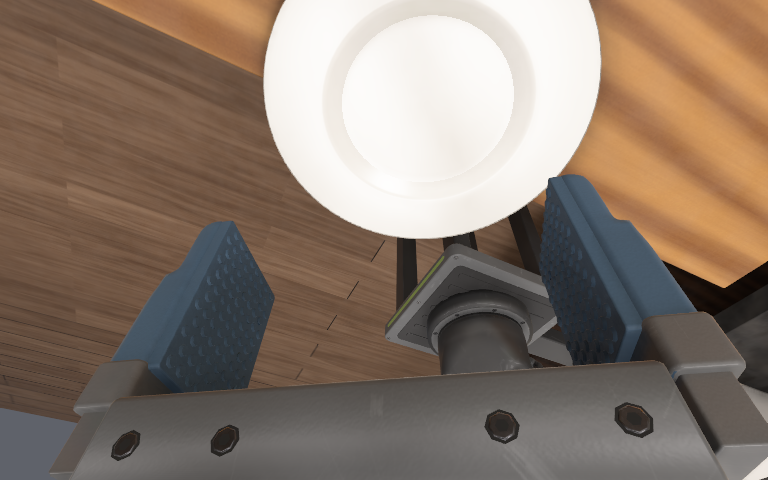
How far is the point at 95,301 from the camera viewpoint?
197.9cm

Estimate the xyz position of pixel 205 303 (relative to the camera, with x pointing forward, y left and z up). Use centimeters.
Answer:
(10.6, 4.8, -1.7)

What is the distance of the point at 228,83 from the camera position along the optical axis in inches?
48.90

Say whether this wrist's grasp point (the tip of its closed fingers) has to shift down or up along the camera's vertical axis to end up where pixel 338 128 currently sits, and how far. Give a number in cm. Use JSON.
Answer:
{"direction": "up", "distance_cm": 10.3}

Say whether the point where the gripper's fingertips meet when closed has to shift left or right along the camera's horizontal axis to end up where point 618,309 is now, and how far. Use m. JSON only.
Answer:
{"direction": "right", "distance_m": 0.042}

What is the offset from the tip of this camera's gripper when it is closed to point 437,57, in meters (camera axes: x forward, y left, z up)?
(0.194, -0.041, 0.150)

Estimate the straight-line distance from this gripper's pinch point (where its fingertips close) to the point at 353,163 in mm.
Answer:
267

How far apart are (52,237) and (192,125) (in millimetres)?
929

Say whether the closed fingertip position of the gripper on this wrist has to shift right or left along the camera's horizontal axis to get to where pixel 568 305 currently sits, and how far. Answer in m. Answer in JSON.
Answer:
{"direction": "right", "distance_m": 0.047}

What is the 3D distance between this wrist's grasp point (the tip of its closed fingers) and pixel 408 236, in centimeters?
30.6

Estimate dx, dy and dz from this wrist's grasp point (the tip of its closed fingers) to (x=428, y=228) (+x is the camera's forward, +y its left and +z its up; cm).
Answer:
(29.7, -4.5, 1.4)

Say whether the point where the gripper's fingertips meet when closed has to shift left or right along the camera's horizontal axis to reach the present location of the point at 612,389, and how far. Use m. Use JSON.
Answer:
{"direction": "right", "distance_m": 0.031}

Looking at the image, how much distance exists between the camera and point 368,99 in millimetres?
350

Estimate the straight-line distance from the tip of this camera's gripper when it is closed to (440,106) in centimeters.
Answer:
25.5

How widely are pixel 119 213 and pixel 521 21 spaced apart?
1750 millimetres

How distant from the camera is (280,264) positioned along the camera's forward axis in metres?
1.76

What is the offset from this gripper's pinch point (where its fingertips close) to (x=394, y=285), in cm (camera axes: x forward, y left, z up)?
(170.1, -4.6, -20.7)

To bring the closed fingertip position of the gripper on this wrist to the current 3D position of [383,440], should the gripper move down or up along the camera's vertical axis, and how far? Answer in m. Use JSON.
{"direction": "down", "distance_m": 0.028}

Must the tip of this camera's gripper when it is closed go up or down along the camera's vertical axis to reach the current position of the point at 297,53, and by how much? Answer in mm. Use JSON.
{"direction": "up", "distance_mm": 149}

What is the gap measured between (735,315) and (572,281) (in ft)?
2.75
